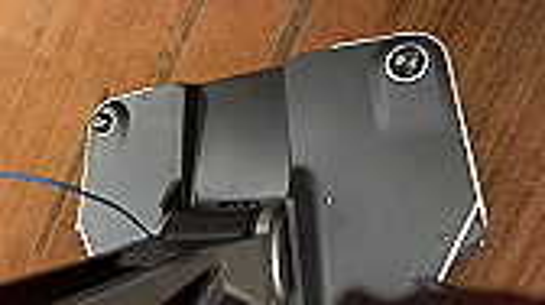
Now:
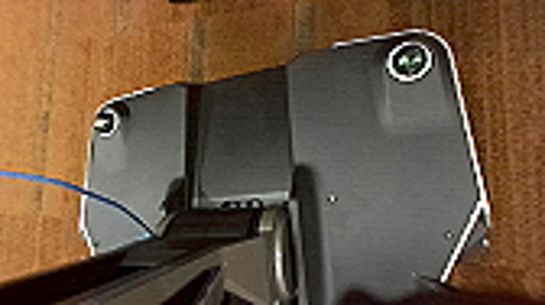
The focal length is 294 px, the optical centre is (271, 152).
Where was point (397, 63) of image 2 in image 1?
moved
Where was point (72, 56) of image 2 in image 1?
out of view
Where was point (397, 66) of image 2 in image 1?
moved
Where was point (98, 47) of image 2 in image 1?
out of view
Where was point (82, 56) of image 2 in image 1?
out of view
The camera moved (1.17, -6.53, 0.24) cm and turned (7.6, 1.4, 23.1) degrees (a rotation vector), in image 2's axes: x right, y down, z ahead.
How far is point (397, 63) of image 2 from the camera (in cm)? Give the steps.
Same point in image 1: it moved, so can't triangulate
Depth by eye ≈ 40.5 cm
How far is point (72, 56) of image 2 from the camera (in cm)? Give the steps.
Same point in image 1: out of view, so can't triangulate
Depth by eye ≈ 101.0 cm
